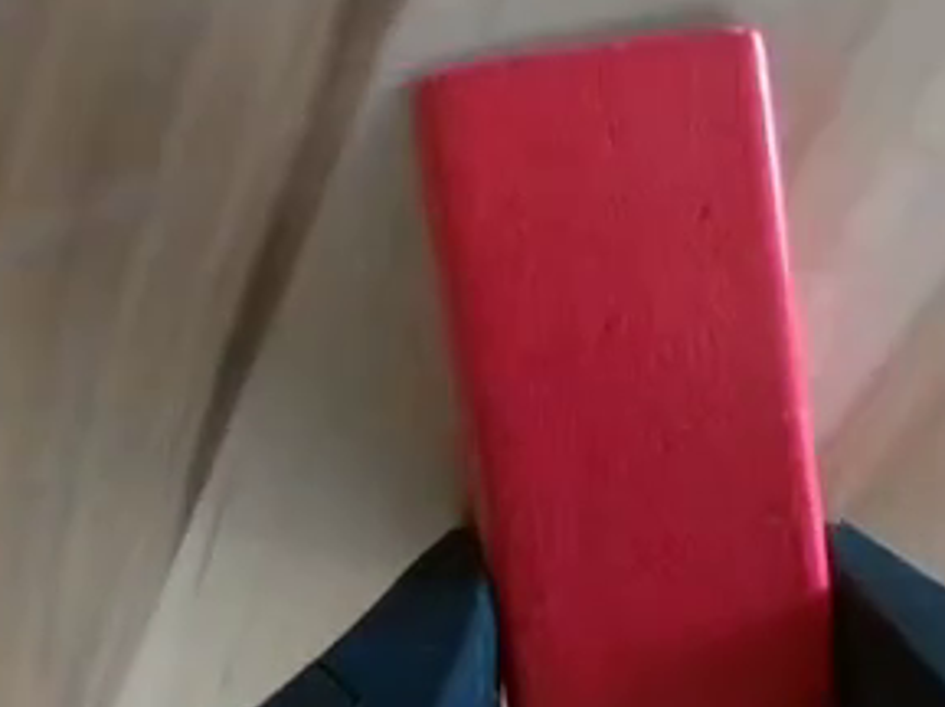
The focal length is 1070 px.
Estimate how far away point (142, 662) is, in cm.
11.2
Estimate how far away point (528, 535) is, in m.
0.09
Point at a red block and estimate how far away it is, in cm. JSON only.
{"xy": [603, 188], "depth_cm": 8.4}
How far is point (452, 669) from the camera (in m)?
0.08
